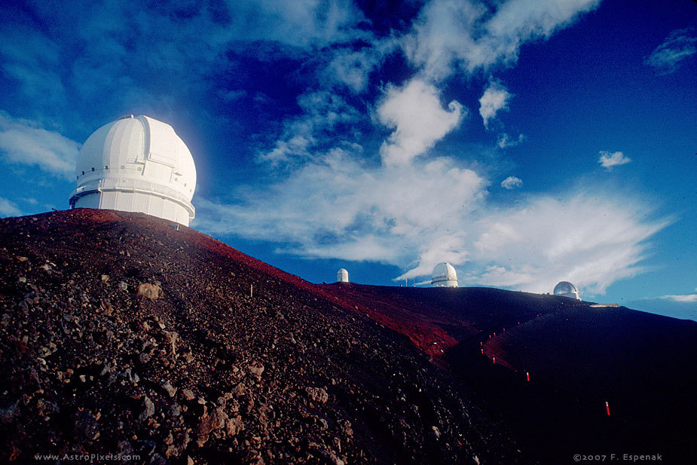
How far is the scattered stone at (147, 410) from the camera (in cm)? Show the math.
Edge pixels: (148, 397), (141, 421)
Real size ≈ 36.3 cm
Apparent size = √((148 − 141)² + (421 − 397)²) = 25 px
Focal length ≈ 310 px
Depth = focal length × real size ÷ apparent size = 310 × 36.3 ÷ 25 = 450.1 cm
